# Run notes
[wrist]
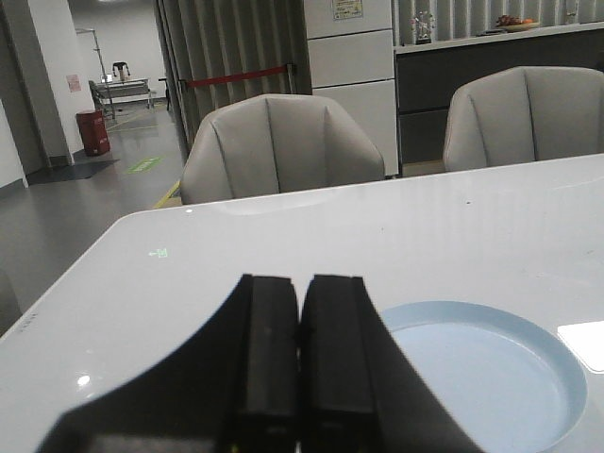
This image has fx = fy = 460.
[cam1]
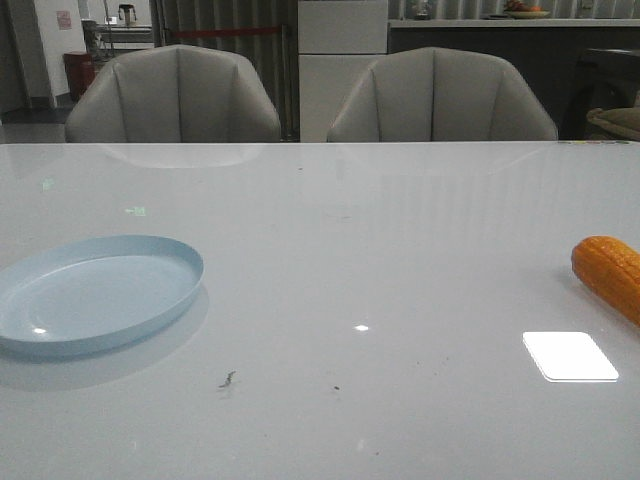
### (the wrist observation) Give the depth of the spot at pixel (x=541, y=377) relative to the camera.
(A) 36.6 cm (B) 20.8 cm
A

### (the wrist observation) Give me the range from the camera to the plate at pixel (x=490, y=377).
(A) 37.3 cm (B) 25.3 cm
A

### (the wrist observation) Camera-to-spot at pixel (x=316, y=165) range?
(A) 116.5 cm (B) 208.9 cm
A

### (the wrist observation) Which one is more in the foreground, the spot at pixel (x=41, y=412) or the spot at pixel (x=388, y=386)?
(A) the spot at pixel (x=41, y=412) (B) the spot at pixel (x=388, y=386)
B

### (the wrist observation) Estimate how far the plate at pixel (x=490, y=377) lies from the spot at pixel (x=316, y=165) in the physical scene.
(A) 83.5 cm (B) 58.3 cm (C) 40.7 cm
A

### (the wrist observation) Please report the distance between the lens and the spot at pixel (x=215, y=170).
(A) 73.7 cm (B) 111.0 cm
B

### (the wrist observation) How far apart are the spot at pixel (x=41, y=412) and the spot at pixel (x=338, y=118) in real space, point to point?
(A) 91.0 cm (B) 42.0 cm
A

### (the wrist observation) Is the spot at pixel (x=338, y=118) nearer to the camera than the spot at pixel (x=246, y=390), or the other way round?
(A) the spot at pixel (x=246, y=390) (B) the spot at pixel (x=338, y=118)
A

